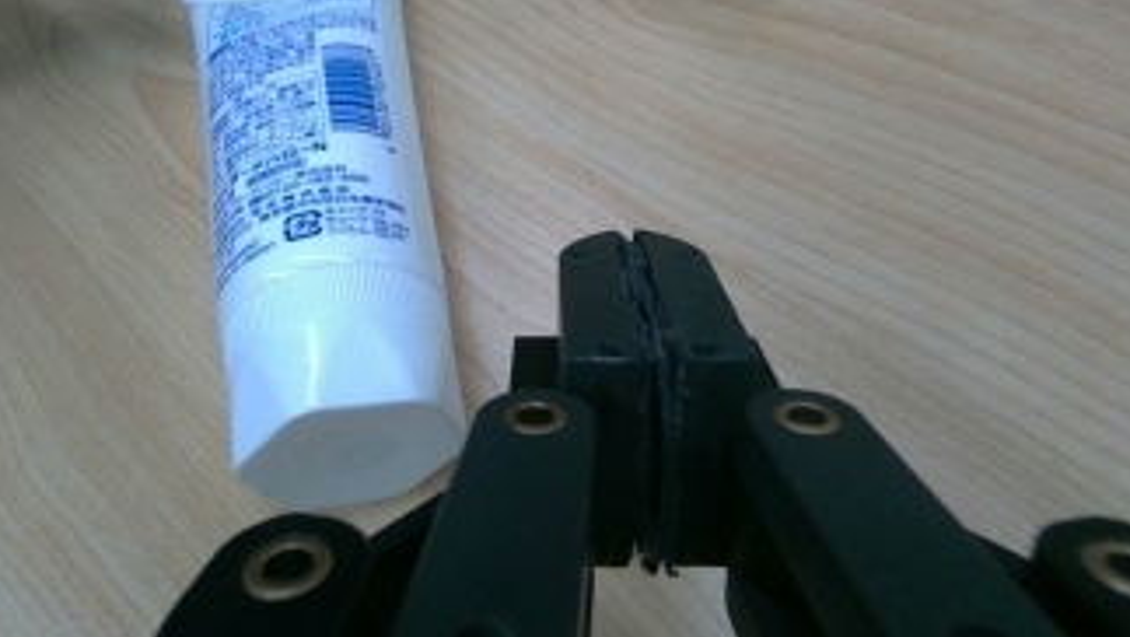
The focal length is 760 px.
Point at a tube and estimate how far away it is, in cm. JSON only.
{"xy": [334, 320], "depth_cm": 12.5}
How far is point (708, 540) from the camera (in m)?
0.08
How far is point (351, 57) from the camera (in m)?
0.16
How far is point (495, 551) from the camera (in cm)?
5.4
